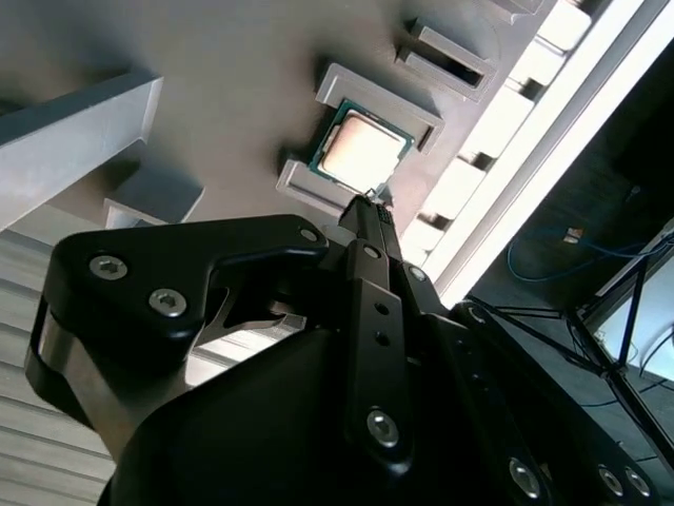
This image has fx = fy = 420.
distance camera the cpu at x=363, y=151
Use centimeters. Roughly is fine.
Depth: 19 cm.
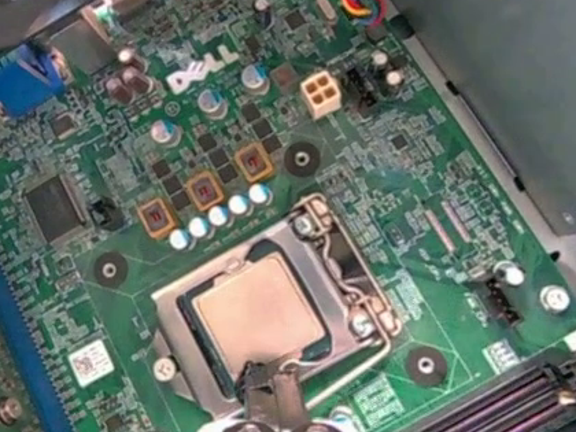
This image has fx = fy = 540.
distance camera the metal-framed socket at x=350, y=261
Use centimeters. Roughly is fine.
Depth: 18 cm.
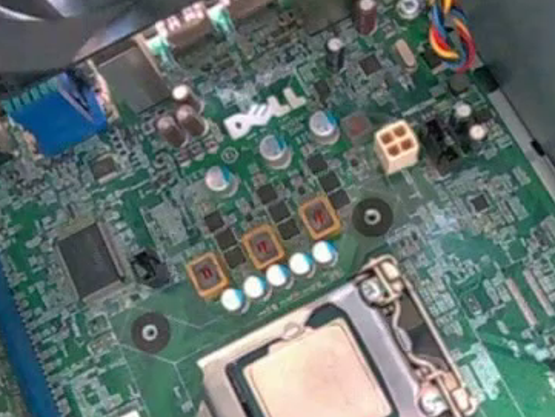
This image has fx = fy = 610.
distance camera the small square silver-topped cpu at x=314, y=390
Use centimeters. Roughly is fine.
Depth: 17 cm.
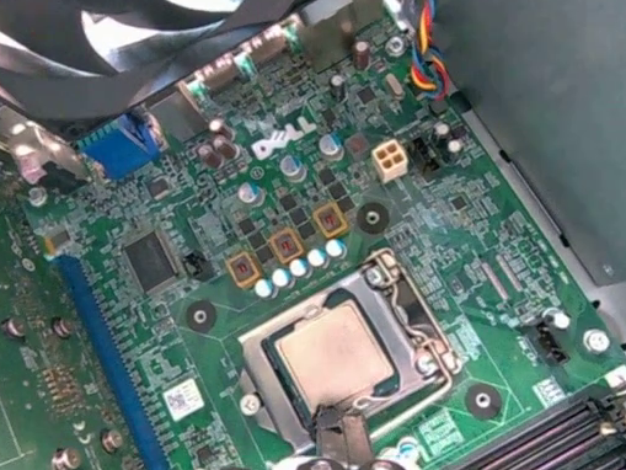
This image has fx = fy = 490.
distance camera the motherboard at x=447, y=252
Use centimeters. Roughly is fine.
Depth: 18 cm.
